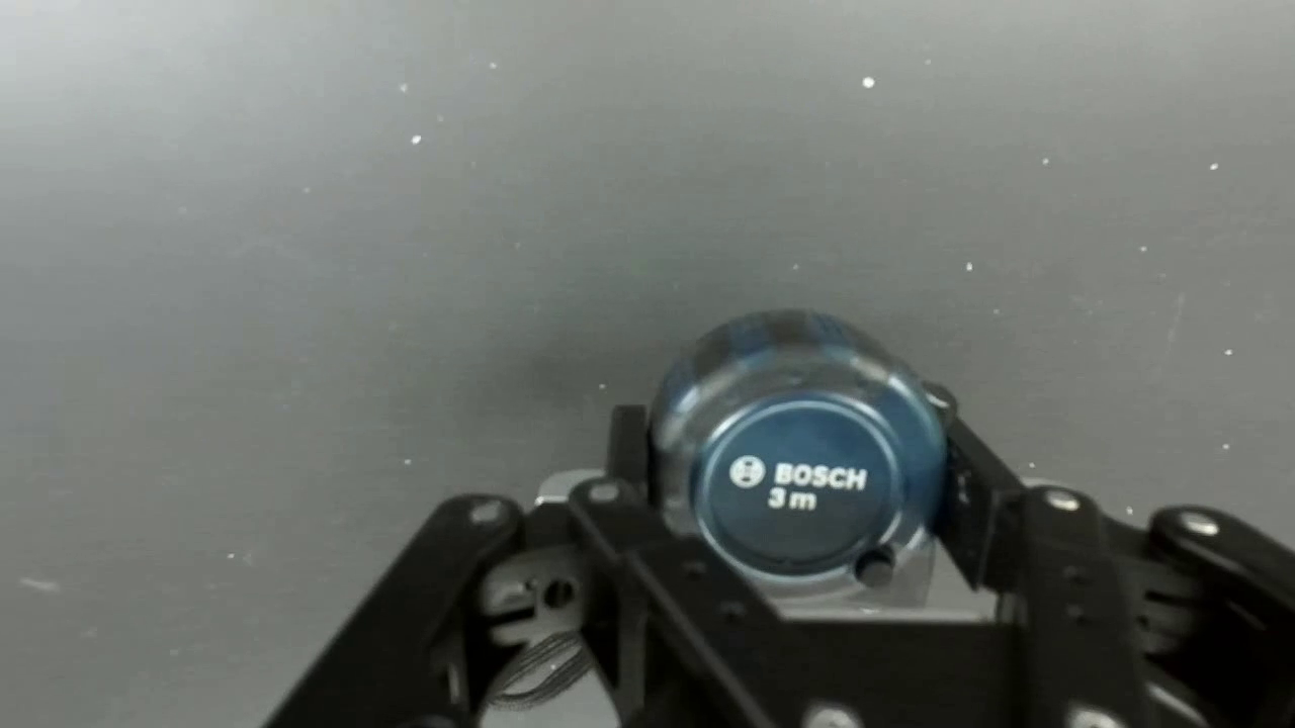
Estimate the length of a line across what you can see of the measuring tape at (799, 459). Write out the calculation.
Actual span ≈ 6.2 cm
Opposite edges: (674, 365), (927, 540)
Span in the image = √((927 − 674)² + (540 − 365)²) = 308 px
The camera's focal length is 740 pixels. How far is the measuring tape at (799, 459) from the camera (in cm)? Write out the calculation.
Distance from the camera = focal length × actual span / span in the image = 740 × 6.2 / 308 = 14.9 cm
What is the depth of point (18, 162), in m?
0.20
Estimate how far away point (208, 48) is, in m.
0.19
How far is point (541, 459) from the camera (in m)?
0.23
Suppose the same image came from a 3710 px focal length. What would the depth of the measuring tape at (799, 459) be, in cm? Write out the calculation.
Distance from the camera = focal length × actual span / span in the image = 3710 × 6.2 / 308 = 74.7 cm
